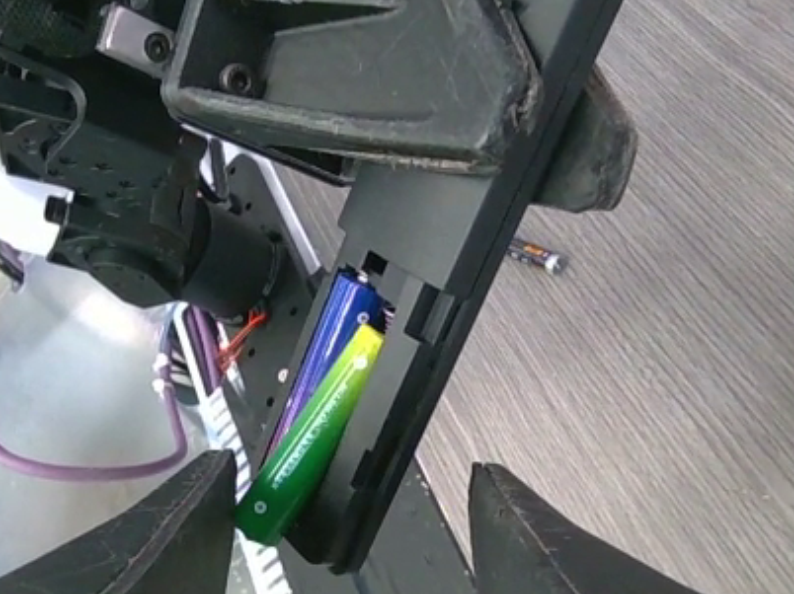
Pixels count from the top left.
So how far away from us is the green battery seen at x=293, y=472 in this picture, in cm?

It's about 13.6 centimetres away.

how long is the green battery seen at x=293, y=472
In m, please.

I'd say 0.043 metres.

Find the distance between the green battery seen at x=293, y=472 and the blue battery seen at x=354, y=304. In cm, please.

Just about 3.2 centimetres.

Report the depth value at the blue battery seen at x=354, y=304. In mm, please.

Estimated at 139 millimetres.

